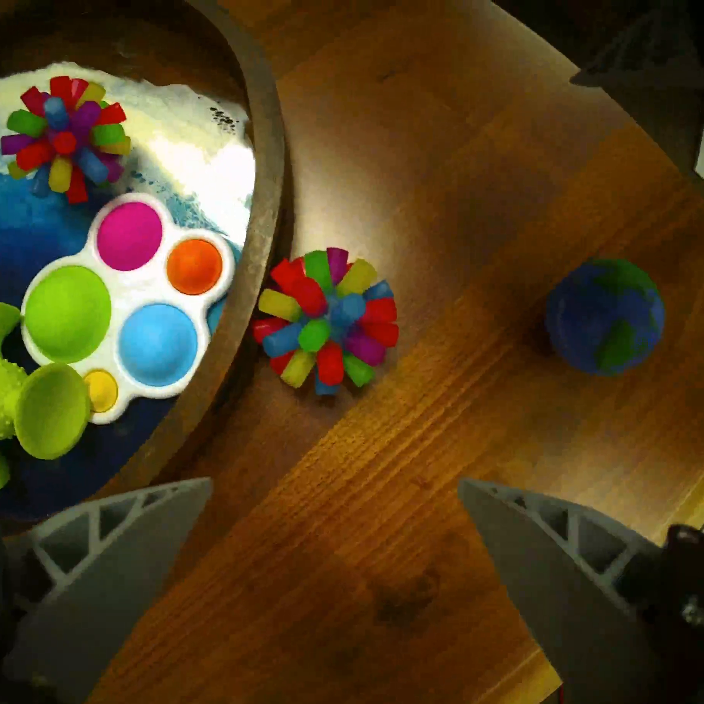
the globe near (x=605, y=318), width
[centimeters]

6 centimeters

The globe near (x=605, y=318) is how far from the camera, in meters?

0.17 meters

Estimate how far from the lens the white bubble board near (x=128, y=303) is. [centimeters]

21 centimeters

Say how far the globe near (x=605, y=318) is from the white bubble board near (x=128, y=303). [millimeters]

261 millimeters

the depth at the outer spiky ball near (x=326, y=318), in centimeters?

17 centimeters

